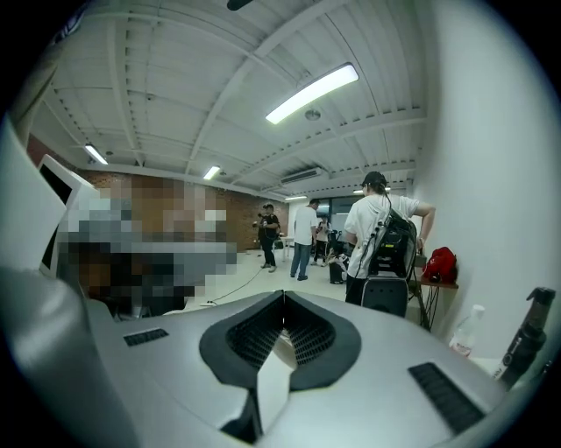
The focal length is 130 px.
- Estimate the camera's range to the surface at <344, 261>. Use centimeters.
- ~250 centimeters
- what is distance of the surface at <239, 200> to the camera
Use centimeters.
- ~471 centimeters
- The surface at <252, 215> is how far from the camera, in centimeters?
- ~504 centimeters
